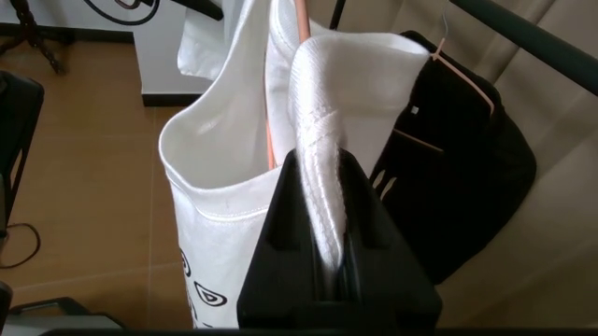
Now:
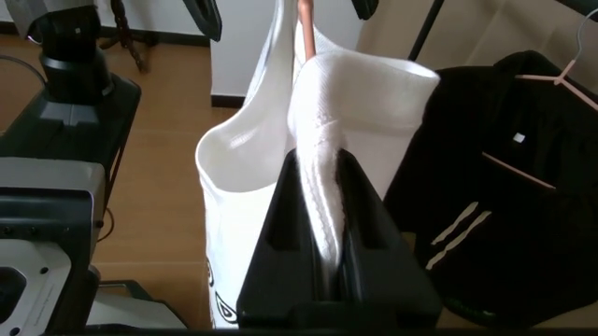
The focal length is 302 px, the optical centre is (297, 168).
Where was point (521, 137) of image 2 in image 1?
[416, 109]
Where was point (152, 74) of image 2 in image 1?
[71, 75]
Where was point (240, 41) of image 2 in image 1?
[166, 36]
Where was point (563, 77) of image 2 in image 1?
[439, 53]
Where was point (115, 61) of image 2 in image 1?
[23, 62]
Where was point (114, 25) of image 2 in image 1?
[17, 22]
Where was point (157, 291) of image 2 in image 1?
[98, 305]
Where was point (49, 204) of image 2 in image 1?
out of view
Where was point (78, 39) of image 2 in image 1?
out of view
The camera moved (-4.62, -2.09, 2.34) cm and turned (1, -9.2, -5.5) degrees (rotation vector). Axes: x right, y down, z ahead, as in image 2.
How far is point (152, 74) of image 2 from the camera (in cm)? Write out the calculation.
In image 1: (71, 75)
Lens distortion: small
Corrected for the turn = (71, 75) rotated by (-1, 9.2, 5.5) degrees = (148, 72)
Disparity in x = 148 - 152 = -4 px, too small to triangulate
Depth by eye ≈ 189.9 cm
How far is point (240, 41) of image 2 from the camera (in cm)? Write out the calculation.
In image 1: (166, 36)
Lens distortion: small
Corrected for the turn = (166, 36) rotated by (-1, 9.2, 5.5) degrees = (233, 40)
Disparity in x = 233 - 240 = -7 px, too small to triangulate
Depth by eye ≈ 153.6 cm
